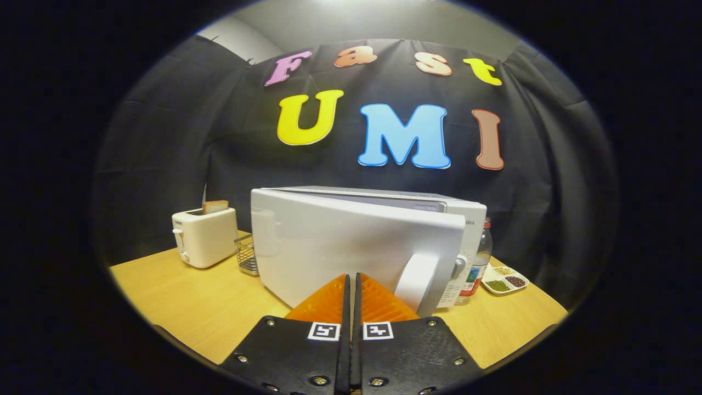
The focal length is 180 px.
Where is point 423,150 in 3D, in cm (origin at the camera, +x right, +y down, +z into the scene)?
(23.7, -22.1, 57.6)

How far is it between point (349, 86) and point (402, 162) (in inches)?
18.04

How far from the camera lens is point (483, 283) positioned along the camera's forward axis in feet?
1.067

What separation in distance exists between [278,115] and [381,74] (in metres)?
0.512

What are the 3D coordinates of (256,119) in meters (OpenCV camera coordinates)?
(-0.479, -0.474, 0.681)

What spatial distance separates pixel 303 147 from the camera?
2.159 ft

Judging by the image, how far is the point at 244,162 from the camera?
700 millimetres

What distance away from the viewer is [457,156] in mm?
558

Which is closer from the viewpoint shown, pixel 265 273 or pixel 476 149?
pixel 265 273

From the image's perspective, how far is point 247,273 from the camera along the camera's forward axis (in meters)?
0.371

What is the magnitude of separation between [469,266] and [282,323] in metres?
0.292

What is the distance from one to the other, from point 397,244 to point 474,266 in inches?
9.45

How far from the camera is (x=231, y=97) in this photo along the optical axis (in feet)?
2.286

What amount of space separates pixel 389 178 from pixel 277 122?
0.564m

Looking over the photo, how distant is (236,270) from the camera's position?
373 mm

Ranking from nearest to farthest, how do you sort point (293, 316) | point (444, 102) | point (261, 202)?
point (293, 316)
point (261, 202)
point (444, 102)

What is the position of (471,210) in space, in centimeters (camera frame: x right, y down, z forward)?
(16.9, 1.1, 22.5)

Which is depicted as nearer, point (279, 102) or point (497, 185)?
point (497, 185)

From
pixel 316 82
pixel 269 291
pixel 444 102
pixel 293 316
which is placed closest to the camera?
pixel 293 316

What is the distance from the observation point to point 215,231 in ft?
1.238

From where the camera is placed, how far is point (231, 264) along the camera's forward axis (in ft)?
1.310

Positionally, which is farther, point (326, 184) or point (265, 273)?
point (326, 184)
